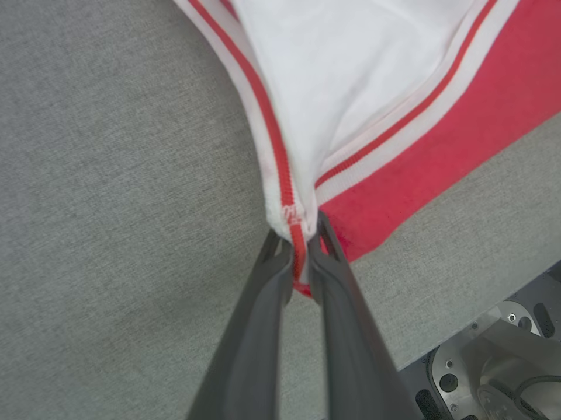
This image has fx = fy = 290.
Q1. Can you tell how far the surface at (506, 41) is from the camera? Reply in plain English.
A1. In camera coordinates, the surface at (506, 41) has a depth of 0.154 meters.

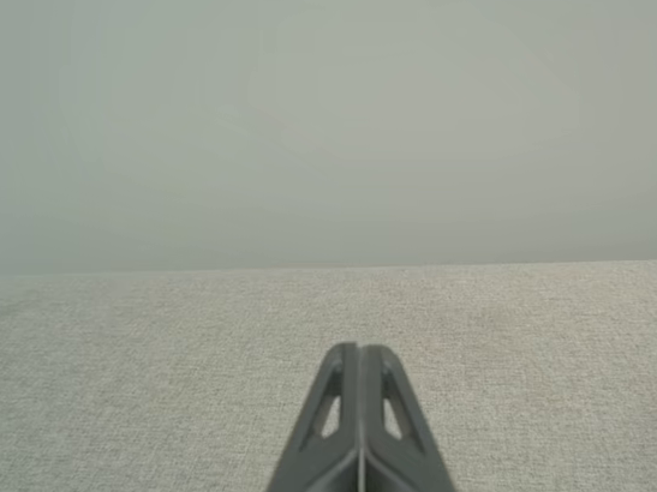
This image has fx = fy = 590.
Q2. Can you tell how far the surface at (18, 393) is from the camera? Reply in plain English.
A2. In camera coordinates, the surface at (18, 393) has a depth of 0.349 meters.

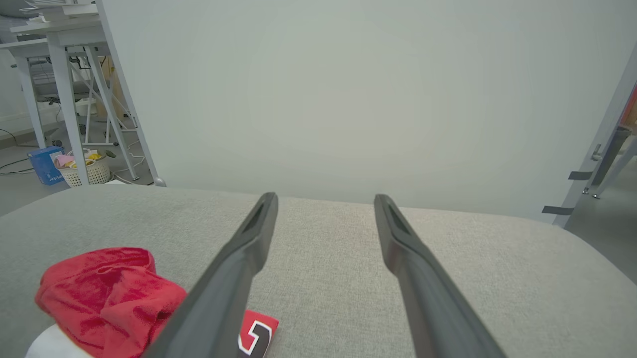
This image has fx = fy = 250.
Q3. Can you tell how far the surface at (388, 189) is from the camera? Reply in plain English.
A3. In camera coordinates, the surface at (388, 189) has a depth of 0.641 meters.

